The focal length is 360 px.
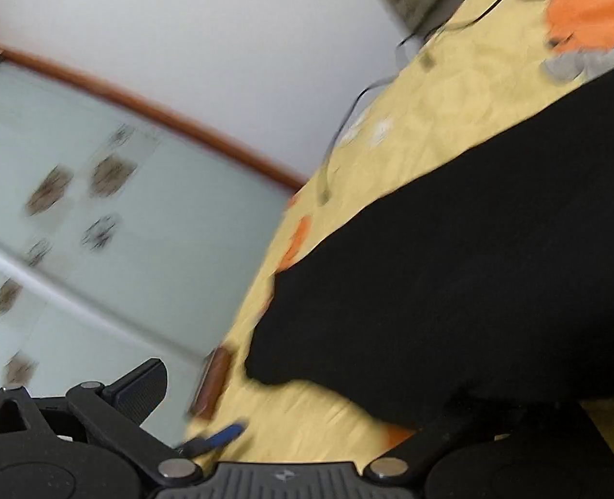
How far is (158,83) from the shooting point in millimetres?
1210

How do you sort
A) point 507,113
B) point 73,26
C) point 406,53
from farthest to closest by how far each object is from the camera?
1. point 73,26
2. point 406,53
3. point 507,113

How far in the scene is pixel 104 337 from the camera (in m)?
0.981

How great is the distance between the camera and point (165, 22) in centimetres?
97.4

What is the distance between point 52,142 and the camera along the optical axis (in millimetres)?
1105

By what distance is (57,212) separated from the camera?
1.036 m

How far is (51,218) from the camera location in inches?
40.22

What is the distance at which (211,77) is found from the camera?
113.9 centimetres

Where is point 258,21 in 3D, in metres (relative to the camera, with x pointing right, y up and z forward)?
(-0.130, 0.684, 0.917)

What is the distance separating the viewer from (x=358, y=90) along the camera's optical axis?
1037 mm

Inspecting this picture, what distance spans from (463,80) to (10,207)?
1.375 meters

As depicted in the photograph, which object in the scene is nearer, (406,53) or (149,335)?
(406,53)

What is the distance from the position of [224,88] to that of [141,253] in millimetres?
644

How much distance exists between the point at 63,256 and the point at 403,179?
44.02 inches

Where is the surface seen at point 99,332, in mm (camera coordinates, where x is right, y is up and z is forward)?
(-651, -253, 980)

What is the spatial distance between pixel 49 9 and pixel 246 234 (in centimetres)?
127.7

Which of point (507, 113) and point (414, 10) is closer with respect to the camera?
point (507, 113)
